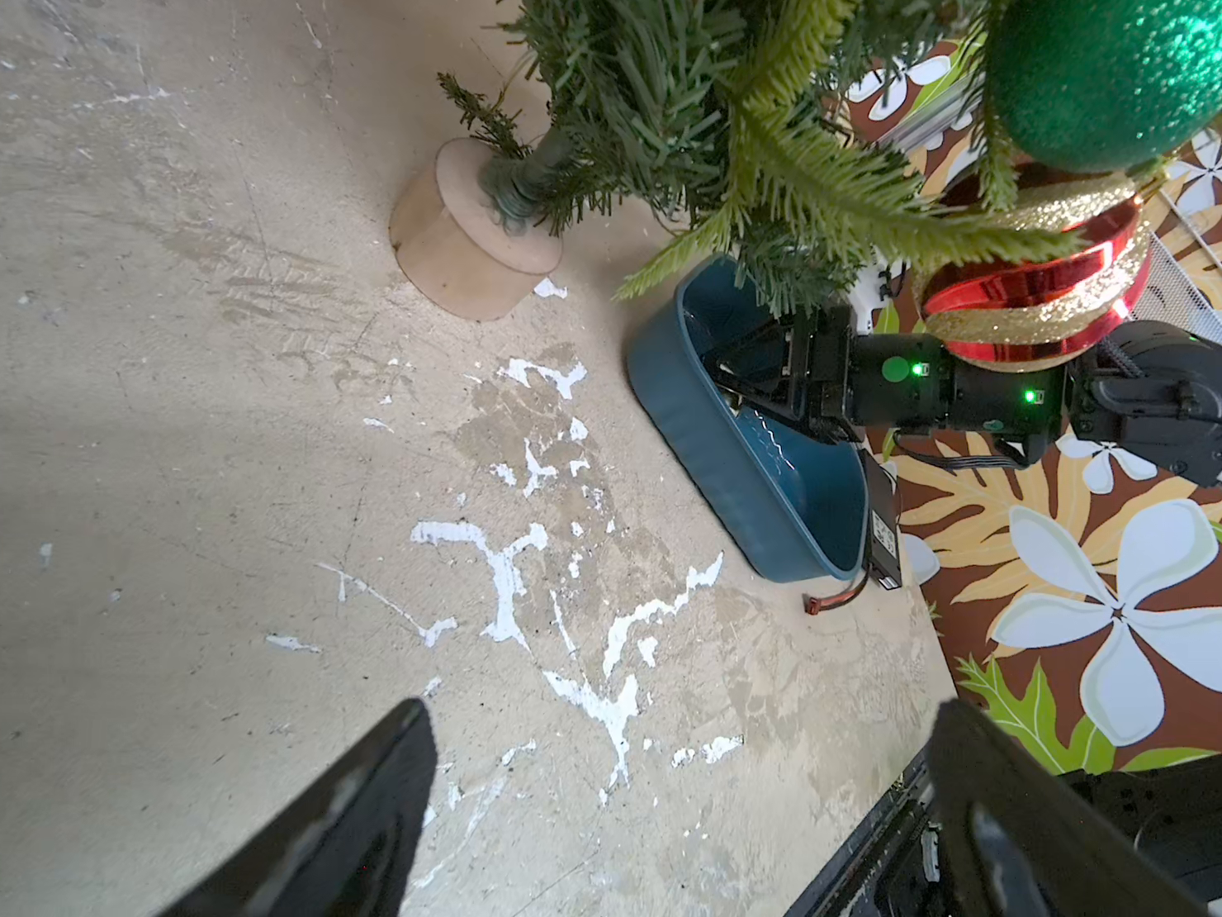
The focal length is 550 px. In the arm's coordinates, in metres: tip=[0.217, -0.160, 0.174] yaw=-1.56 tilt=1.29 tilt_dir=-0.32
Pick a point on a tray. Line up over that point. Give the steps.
Tray: at (720, 462)
Spot straight below the gripper: (304, 806)
Offset right in the image ≈ 0.177 m
Offset up in the image ≈ 0.199 m
Image right, in the arm's axes = (cos(yaw), sin(yaw)) = (cos(-1.56), sin(-1.56)) = (0.011, -1.000)
Image up, in the arm's axes = (-sin(yaw), cos(yaw)) = (1.000, 0.011)
Move = offset right × image right + offset up × image up = 0.177 × (0.011, -1.000) + 0.199 × (1.000, 0.011) = (0.201, -0.175) m
Target = tip + move = (0.217, -0.160) + (0.201, -0.175) = (0.418, -0.335) m
Distance to move = √(0.201² + (-0.175)²) = 0.267 m
Lined up before moving (within 0.02 m)? 0.267 ≥ 0.02, so no
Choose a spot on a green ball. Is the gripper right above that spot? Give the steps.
Green ball: at (1131, 49)
Spot straight below the gripper: (304, 806)
Offset right in the image ≈ 0.027 m
Offset up in the image ≈ 0.124 m
Image right, in the arm's axes = (cos(yaw), sin(yaw)) = (cos(-1.56), sin(-1.56)) = (0.011, -1.000)
Image up, in the arm's axes = (-sin(yaw), cos(yaw)) = (1.000, 0.011)
Move = offset right × image right + offset up × image up = 0.027 × (0.011, -1.000) + 0.124 × (1.000, 0.011) = (0.124, -0.026) m
Target = tip + move = (0.217, -0.160) + (0.124, -0.026) = (0.341, -0.186) m
Distance to move = √(0.124² + (-0.026)²) = 0.127 m
Lined up (within 0.02 m)? 0.127 ≥ 0.02, so no
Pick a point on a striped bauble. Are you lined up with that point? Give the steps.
Striped bauble: at (1038, 290)
Spot straight below the gripper: (304, 806)
Offset right in the image ≈ 0.086 m
Offset up in the image ≈ 0.126 m
Image right, in the arm's axes = (cos(yaw), sin(yaw)) = (cos(-1.56), sin(-1.56)) = (0.011, -1.000)
Image up, in the arm's axes = (-sin(yaw), cos(yaw)) = (1.000, 0.011)
Move = offset right × image right + offset up × image up = 0.086 × (0.011, -1.000) + 0.126 × (1.000, 0.011) = (0.127, -0.085) m
Target = tip + move = (0.217, -0.160) + (0.127, -0.085) = (0.344, -0.245) m
Distance to move = √(0.127² + (-0.085)²) = 0.153 m
Lined up (within 0.02 m)? 0.153 ≥ 0.02, so no
